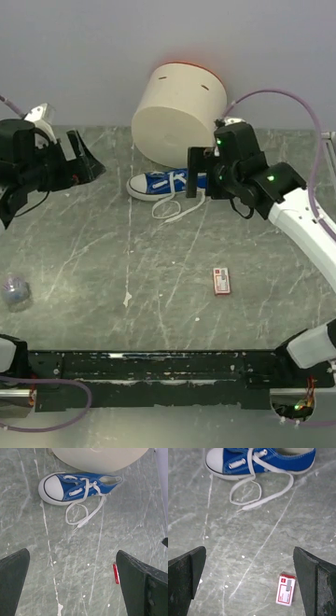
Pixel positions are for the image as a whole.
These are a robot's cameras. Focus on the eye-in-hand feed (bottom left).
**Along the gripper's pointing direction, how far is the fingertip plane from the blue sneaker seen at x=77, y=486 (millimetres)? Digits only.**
279

